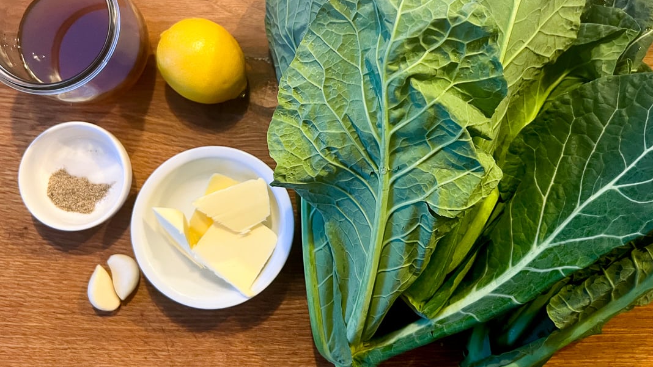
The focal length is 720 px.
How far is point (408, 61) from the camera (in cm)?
40.5
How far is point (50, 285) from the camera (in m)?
0.557
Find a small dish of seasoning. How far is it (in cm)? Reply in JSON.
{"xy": [74, 176], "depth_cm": 54.7}
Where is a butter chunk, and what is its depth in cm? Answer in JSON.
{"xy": [236, 254], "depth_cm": 52.3}
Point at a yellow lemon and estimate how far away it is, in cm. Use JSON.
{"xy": [202, 61], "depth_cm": 51.0}
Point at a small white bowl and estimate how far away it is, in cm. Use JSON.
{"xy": [181, 197], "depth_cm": 54.9}
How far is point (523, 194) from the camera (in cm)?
47.4
